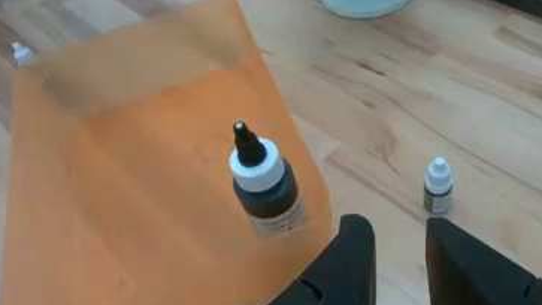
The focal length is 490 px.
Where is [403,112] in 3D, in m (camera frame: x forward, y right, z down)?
(0.392, 0.111, -0.033)

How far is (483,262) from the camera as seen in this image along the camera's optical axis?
0.076 metres

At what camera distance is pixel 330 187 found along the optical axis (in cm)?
36.4

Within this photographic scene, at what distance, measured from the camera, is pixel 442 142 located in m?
0.363

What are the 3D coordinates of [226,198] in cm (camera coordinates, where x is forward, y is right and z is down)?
(38.2, -3.2, 3.5)

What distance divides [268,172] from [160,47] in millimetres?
242

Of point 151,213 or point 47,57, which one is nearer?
point 151,213

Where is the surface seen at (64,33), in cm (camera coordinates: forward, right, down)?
(58.6, -22.6, -13.3)

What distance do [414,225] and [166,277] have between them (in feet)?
0.575

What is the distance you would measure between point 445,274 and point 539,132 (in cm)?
31.8

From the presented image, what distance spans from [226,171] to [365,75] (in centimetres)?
15.0

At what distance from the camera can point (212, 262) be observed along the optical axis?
1.146ft

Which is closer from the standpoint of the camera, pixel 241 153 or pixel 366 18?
pixel 241 153

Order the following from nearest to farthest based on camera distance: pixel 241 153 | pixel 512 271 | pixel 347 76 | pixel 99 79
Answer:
1. pixel 512 271
2. pixel 241 153
3. pixel 347 76
4. pixel 99 79

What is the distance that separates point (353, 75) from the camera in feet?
1.426

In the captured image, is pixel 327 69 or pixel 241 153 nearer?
pixel 241 153

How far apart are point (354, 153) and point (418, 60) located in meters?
0.118

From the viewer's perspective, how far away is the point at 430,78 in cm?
40.9

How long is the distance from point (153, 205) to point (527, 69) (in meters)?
0.329

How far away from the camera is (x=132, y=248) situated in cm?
37.4

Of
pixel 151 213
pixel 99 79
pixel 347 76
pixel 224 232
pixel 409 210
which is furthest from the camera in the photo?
pixel 99 79

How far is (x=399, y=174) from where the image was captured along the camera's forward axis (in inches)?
14.01

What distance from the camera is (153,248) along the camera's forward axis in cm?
36.9
